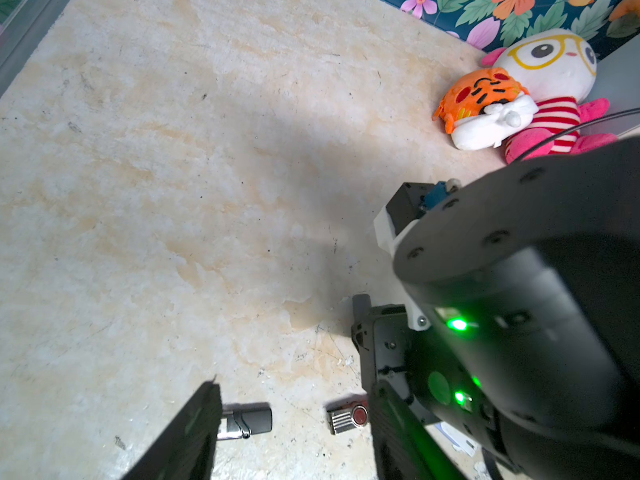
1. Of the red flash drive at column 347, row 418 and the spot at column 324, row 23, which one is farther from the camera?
The spot at column 324, row 23.
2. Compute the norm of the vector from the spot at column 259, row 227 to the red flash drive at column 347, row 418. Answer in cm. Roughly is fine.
About 19 cm, straight-line.
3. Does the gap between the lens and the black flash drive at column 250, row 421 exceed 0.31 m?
No
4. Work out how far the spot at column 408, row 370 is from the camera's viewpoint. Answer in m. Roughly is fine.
0.17 m.
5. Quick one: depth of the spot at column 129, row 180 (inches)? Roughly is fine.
Somewhere near 10 in.
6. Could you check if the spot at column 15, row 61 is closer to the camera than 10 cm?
No
